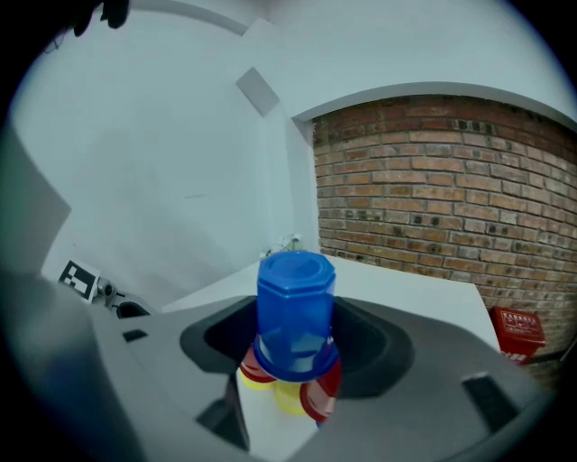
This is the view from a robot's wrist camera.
Straight-line distance, point (407, 143) to the top blue cup seen at (297, 308)? Answer in a sentence. -> I'd say 0.717 m.
How far away from the viewer does the top blue cup seen at (297, 308) sit? Tell me briefly. -> Around 0.067 m.
Taking 0.28 m as the threshold, is point (168, 230) beyond it from the camera? -> Yes.
Let me check the distance from point (287, 261) to point (294, 345). Tell me briefly. -> Roughly 0.054 m in a straight line.
Point (168, 230) from point (386, 159), distance? Tell me briefly. -> Looks like 0.916 m.
Can you tell how far point (270, 123) is from the camera? Answer in a sentence. -> It's roughly 0.587 m from the lens.
is point (294, 345) behind point (386, 159) depth-wise -> No.
Estimate the distance from the camera to point (287, 261). Tell me briefly. -> Somewhere near 0.087 m.
